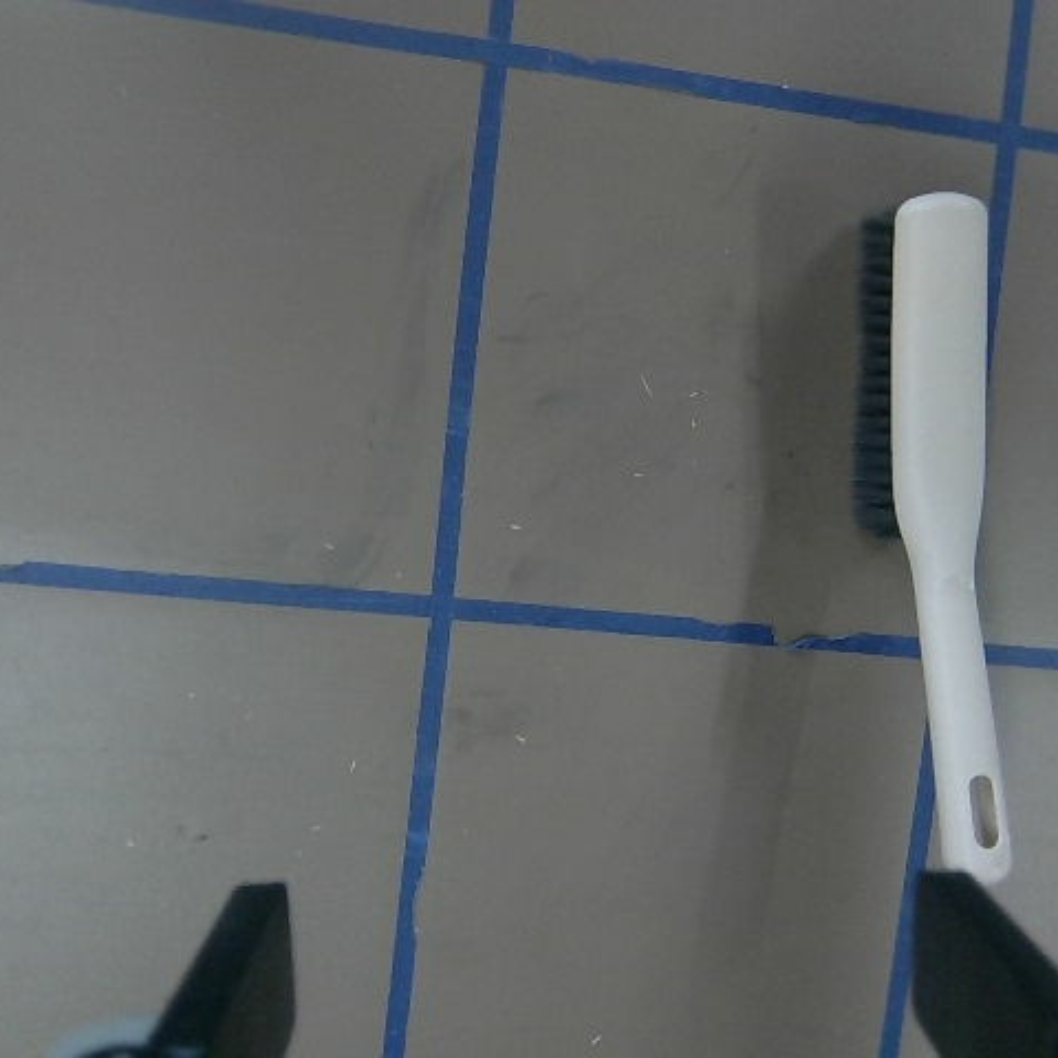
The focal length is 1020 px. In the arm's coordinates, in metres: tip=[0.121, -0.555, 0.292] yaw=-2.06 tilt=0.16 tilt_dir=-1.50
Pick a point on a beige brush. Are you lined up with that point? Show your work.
Beige brush: pixel (933, 486)
Spot straight below the gripper: (463, 653)
Offset right in the picture ≈ 0.188 m
Offset up in the picture ≈ 0.067 m
Picture right, in the arm's axes = (cos(yaw), sin(yaw)) = (cos(-2.06), sin(-2.06)) = (-0.470, -0.883)
Picture up, in the arm's axes = (-sin(yaw), cos(yaw)) = (0.883, -0.470)
Move = offset right × picture right + offset up × picture up = 0.188 × (-0.470, -0.883) + 0.067 × (0.883, -0.470) = (-0.029, -0.197) m
New position = tip + move = (0.121, -0.555) + (-0.029, -0.197) = (0.092, -0.752) m
Distance to move = √((-0.029)² + (-0.197)²) = 0.199 m
Lined up (within 0.02 m)? 0.199 ≥ 0.02, so no
